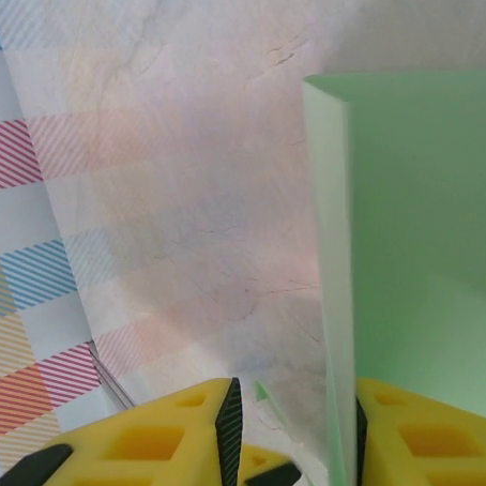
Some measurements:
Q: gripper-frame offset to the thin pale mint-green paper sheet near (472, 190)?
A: right by 4.3 cm / up by 4.0 cm / forward by 2.6 cm
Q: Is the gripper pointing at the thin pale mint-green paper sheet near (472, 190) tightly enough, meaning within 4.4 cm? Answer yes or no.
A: no
